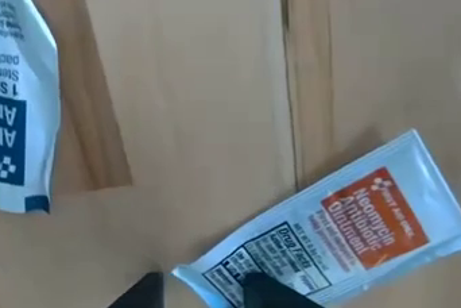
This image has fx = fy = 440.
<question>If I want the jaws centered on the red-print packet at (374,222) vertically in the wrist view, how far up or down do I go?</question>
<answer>2.2 cm up</answer>
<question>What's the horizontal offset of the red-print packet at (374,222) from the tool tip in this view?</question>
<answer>3.2 cm to the right</answer>
